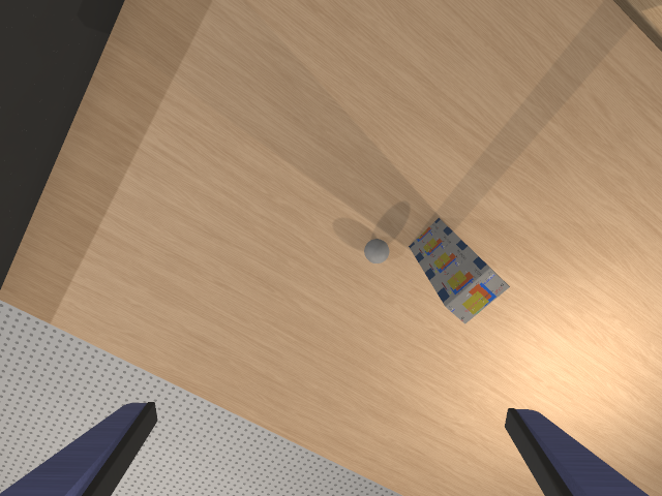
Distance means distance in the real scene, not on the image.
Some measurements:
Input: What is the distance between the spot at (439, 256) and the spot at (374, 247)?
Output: 11.0cm
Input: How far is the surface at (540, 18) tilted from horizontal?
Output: 0°
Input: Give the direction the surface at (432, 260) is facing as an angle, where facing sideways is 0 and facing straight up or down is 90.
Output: 0°
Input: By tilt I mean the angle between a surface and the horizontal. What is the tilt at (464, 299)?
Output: 1°
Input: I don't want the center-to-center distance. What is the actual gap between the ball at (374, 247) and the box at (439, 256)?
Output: 3.8cm
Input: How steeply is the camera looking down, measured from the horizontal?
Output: 69°
